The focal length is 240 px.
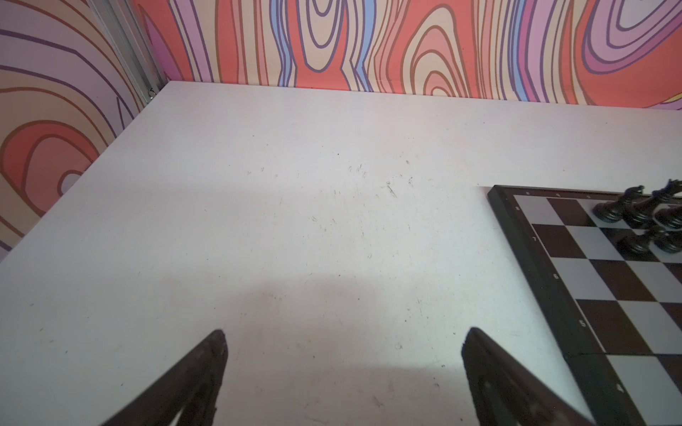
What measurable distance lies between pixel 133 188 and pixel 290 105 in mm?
208

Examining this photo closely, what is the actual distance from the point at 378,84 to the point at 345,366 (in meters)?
0.403

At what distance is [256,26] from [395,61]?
22.1 centimetres

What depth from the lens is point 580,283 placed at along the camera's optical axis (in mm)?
179

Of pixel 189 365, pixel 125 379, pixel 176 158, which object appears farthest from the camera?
pixel 176 158

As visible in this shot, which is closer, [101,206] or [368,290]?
[368,290]

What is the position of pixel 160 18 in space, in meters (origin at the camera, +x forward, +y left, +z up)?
(0.345, 0.264, 0.258)

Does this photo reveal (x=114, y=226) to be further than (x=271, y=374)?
Yes

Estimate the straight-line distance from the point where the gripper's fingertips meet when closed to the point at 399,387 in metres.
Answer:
0.081

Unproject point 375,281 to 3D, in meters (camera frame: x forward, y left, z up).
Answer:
(0.187, -0.027, -0.053)

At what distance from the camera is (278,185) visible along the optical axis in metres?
0.245

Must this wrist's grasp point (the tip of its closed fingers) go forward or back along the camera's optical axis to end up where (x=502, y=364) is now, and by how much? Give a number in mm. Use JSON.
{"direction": "back", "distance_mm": 22}

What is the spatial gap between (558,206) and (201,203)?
1.117 ft

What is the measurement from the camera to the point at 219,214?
21.9cm

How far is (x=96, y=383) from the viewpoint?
13.8 cm

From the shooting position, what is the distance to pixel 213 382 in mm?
88

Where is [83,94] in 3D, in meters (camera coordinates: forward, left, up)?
(0.298, 0.324, 0.134)

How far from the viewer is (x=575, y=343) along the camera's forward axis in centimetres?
15.4

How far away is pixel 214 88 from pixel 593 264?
474 millimetres

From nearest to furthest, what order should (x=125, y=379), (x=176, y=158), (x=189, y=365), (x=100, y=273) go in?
(x=189, y=365), (x=125, y=379), (x=100, y=273), (x=176, y=158)

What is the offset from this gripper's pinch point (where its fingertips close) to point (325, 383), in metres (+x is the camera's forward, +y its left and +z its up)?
(0.050, 0.009, -0.048)

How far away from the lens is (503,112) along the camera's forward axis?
14.72 inches

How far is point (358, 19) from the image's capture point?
1.162 feet

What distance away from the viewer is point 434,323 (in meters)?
0.170

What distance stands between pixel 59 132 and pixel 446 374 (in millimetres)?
448

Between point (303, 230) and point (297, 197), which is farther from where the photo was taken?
point (297, 197)

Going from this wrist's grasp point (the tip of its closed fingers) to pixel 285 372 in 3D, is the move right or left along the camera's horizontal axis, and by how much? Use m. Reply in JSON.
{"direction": "left", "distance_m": 0.034}
